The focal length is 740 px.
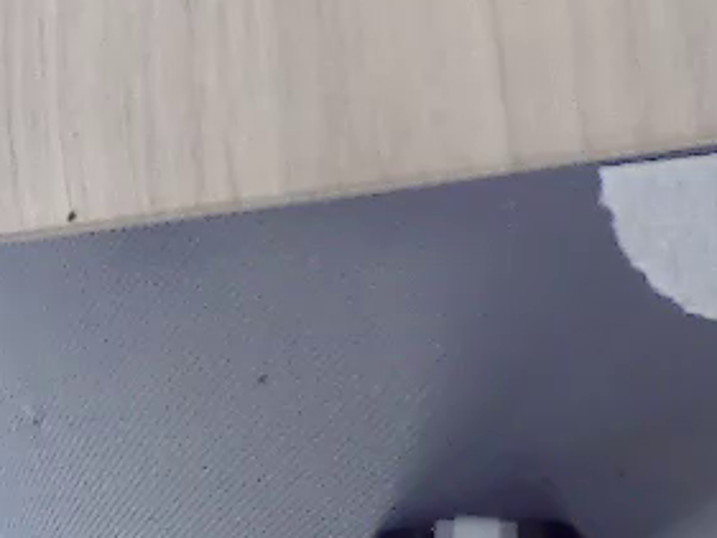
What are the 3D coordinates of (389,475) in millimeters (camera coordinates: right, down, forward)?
(3, 25, 82)

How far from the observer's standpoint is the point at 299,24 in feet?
0.234

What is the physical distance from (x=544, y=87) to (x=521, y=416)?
0.037 m

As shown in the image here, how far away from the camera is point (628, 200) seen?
7.3 cm

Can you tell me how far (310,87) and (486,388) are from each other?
0.123 feet

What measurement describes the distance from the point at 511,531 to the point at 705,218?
0.147 feet

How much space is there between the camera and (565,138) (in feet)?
0.237

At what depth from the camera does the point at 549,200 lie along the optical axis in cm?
7.4

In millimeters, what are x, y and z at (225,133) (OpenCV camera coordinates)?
(-14, -14, 74)

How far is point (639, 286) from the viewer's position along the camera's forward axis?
75mm

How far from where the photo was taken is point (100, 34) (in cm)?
7.3

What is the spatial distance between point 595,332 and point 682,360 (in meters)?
0.012

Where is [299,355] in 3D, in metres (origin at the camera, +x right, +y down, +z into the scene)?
(-0.007, 0.010, 0.079)

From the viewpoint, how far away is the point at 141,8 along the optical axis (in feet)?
0.236

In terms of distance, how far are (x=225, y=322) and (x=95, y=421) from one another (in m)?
0.027

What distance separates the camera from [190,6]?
0.072 metres

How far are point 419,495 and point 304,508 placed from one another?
0.015 m

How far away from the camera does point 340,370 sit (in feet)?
0.260
